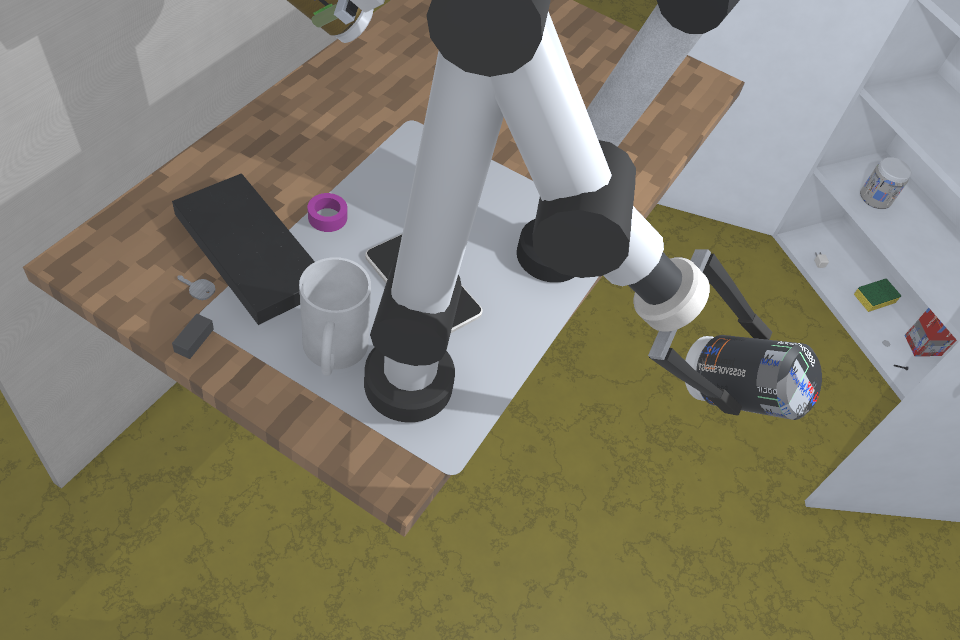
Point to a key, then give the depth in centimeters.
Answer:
[199,288], 101.6 centimeters

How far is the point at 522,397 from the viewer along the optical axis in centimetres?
195.7

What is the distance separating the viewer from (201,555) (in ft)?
5.43

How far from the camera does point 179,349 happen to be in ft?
3.13

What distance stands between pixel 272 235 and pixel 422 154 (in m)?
0.42

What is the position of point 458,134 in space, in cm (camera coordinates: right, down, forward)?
(-1.6, -13.6, 64.6)

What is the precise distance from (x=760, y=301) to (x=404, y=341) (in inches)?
62.32

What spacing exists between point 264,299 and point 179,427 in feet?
3.05

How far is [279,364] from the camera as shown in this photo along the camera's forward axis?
97.2 centimetres

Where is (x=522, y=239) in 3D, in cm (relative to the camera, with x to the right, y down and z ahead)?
(5.2, -9.9, 108.4)

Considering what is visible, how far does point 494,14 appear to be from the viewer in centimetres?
54.9

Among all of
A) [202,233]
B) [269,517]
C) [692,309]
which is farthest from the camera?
[269,517]

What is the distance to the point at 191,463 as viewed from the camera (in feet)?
5.79

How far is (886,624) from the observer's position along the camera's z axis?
1.75 metres

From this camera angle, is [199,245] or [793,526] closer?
[199,245]

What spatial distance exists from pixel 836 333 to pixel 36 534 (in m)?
1.83

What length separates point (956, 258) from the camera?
6.639 ft

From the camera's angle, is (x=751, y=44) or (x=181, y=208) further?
(x=751, y=44)
